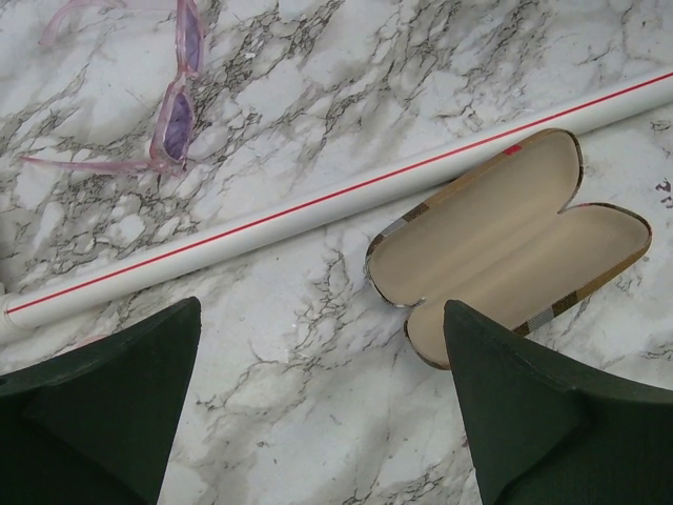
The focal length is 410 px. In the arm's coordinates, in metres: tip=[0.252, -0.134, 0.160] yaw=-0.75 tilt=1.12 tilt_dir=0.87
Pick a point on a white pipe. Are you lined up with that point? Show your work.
White pipe: at (632, 97)
Spot straight below the gripper: (354, 333)
Gap right in the picture ≈ 0.191 m
Gap up in the picture ≈ 0.152 m
Picture right, in the arm's axes = (cos(yaw), sin(yaw)) = (cos(-0.75), sin(-0.75)) = (0.732, -0.682)
Picture up, in the arm's axes = (-sin(yaw), cos(yaw)) = (0.682, 0.732)
Move = gap right · picture right + gap up · picture up = 0.191 · (0.732, -0.682) + 0.152 · (0.682, 0.732) = (0.243, -0.019) m
New position = tip + move = (0.252, -0.134) + (0.243, -0.019) = (0.495, -0.153) m
Length of the move = √(0.243² + (-0.019)²) = 0.244 m
Lined up (within 0.02 m)? 0.244 ≥ 0.02, so no
